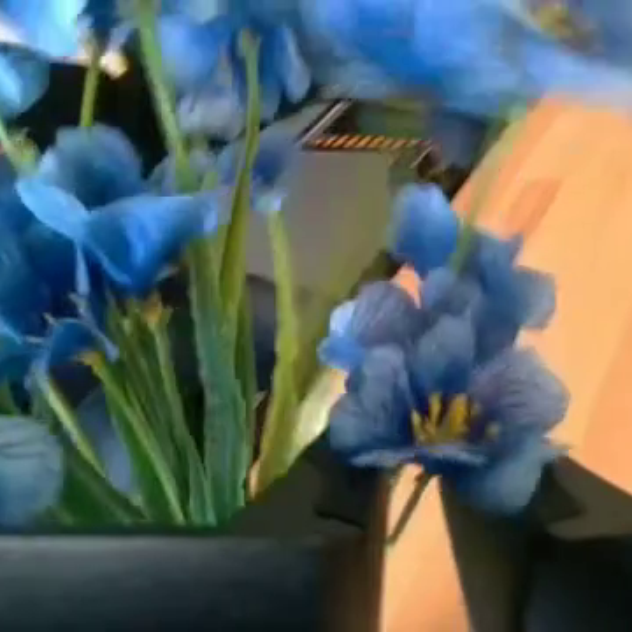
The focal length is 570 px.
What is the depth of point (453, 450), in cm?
7.3
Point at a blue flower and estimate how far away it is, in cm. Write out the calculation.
Pixel: (446, 411)
Edge pixels: (429, 472), (475, 339)
Size in pixels = sqrt((475 - 429)**2 + (472 - 339)**2) = 141 px
Actual size ~ 1.9 cm
Distance = focal length * actual size / size in pixels = 570 * 1.9 / 141 = 7.7 cm
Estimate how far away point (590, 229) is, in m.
0.463
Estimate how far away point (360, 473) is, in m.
0.069
